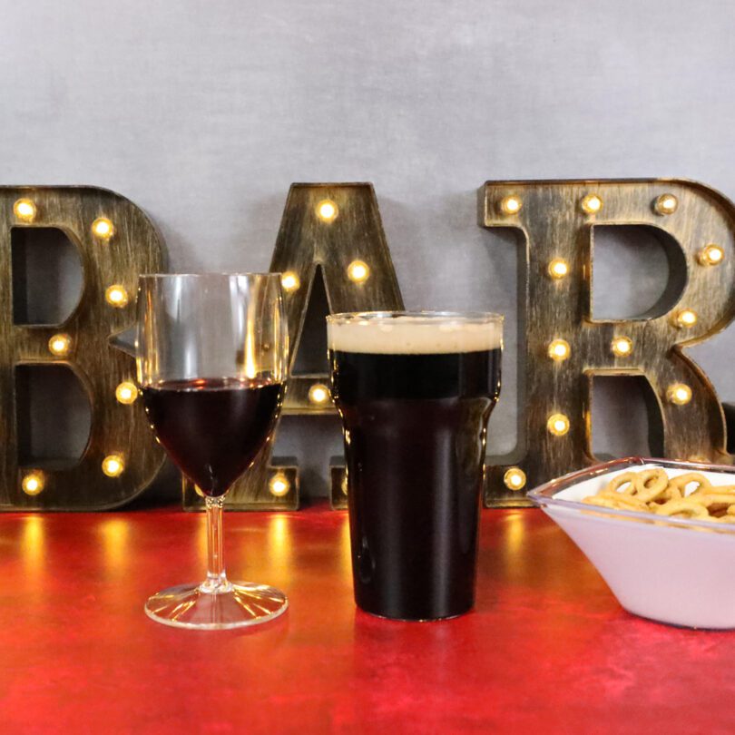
| the wine glass seen at x=212, y=415 distance from lens (inches) | 28 |
| lens-to-wine glass base distance (inches) | 29 |
| the spot at pixel x=440, y=413 z-depth (inches) | 28 |
